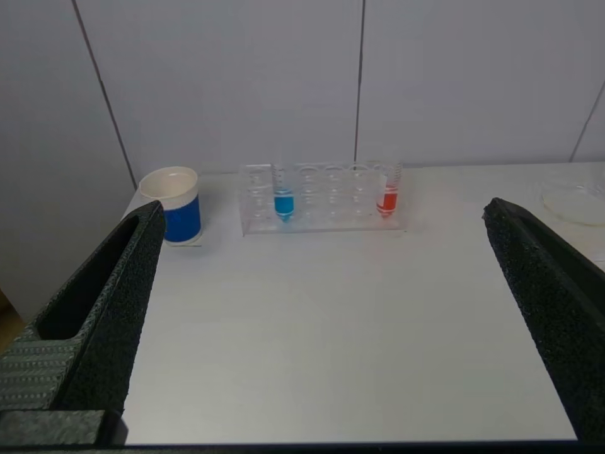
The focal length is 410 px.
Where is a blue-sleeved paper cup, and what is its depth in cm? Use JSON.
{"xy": [168, 185], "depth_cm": 54.7}
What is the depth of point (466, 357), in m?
0.425
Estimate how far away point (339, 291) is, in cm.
50.3
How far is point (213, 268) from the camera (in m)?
0.543
